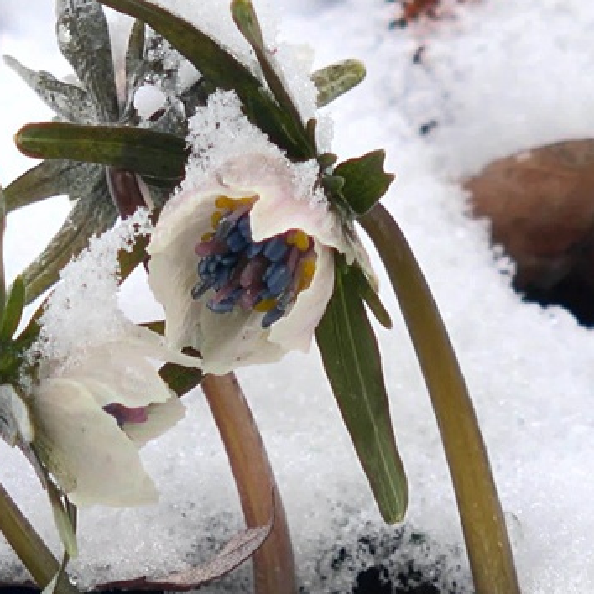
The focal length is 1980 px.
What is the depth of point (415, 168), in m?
0.26
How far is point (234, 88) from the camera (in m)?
0.17
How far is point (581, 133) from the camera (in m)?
0.26
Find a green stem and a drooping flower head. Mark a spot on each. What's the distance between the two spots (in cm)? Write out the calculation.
Green stem: at (453, 433), depth ~ 18.1 cm
Drooping flower head: at (96, 383), depth ~ 16.5 cm
Gap across the image ~ 3.3 cm
Depth gap = 18.1 - 16.5 = 1.6 cm
Distance = sqrt(gap across the image**2 + depth gap**2) = sqrt(3.3**2 + 1.6**2) = 3.7 cm
